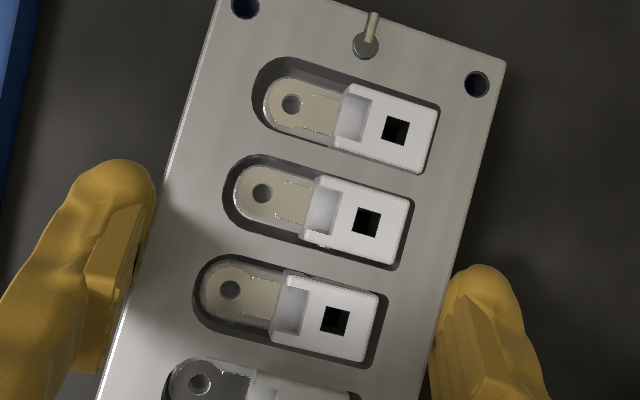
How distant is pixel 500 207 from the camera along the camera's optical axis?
0.160 metres

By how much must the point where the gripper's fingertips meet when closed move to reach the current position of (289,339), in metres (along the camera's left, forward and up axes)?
(0.001, -0.010, -0.014)

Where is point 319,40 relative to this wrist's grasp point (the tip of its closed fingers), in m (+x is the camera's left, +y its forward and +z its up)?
(-0.005, -0.004, 0.054)

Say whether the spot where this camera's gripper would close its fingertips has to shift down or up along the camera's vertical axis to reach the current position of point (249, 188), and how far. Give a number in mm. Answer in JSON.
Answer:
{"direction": "up", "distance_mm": 19}

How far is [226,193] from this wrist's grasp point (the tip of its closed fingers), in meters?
0.025

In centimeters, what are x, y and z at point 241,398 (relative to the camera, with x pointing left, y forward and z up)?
(1.8, 13.0, -4.6)

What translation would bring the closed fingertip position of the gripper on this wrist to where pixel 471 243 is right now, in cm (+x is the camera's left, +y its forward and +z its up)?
(-4.8, 2.3, 0.4)

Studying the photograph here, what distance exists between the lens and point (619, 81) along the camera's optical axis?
0.166m

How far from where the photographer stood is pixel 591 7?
0.544 ft

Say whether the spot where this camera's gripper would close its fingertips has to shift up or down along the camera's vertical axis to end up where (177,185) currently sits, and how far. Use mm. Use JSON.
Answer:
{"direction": "up", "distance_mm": 20}

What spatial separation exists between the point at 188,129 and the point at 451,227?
0.065 m

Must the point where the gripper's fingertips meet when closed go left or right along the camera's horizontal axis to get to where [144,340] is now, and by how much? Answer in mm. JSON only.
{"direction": "left", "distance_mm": 33}

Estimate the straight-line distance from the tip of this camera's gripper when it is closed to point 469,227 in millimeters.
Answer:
54

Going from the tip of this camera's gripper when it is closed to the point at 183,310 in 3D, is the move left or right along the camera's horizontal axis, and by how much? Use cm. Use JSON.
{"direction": "left", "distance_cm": 2.5}

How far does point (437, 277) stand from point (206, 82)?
0.070 meters

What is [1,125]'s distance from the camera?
135 mm

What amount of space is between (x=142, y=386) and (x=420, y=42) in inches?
3.98

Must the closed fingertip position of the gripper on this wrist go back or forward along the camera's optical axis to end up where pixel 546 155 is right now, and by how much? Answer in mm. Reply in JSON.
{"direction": "forward", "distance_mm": 28}

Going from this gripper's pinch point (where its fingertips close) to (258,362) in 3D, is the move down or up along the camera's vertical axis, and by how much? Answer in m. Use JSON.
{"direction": "down", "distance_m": 0.020}

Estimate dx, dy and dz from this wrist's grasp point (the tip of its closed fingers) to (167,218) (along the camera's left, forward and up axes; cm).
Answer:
(2.8, -1.1, 1.2)
